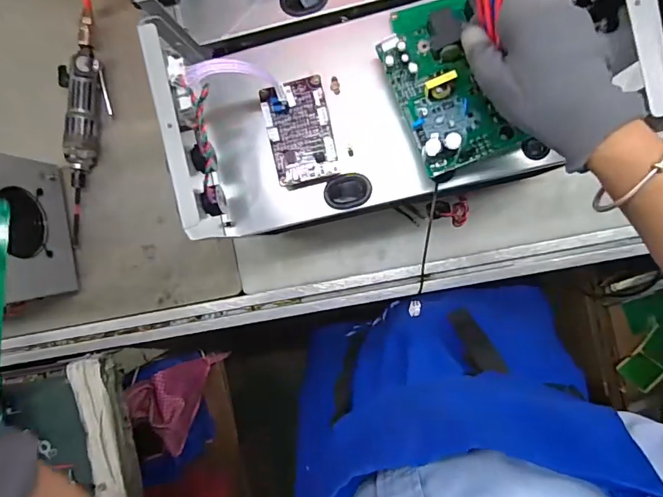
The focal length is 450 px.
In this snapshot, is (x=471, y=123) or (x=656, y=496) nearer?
(x=656, y=496)

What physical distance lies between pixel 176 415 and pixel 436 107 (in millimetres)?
691

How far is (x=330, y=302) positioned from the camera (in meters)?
0.630

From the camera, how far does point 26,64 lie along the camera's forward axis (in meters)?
0.705

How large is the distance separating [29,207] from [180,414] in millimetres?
430

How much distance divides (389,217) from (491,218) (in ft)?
0.454

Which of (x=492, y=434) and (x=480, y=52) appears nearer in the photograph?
(x=492, y=434)

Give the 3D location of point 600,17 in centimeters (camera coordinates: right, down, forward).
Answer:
(21.3, -18.3, 35.8)

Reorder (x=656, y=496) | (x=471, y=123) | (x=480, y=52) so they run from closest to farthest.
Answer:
(x=656, y=496), (x=480, y=52), (x=471, y=123)

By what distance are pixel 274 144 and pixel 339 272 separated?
251 millimetres

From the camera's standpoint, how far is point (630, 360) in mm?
928

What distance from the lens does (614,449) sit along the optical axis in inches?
9.53

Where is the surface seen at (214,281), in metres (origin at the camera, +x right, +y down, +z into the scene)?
(-0.169, 0.047, 0.653)

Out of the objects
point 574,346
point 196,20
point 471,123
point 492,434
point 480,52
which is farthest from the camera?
point 574,346

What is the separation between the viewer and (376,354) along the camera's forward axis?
0.524m

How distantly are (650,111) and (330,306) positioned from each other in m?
0.423

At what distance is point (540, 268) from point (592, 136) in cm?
31.7

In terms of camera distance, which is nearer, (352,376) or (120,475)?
(352,376)

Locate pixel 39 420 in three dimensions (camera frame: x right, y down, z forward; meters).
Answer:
(-0.431, 0.254, 0.670)

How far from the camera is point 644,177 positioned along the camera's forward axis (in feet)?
0.953

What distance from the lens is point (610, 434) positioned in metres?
0.257

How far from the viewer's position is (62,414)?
2.198 feet

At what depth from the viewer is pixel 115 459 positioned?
2.118 feet
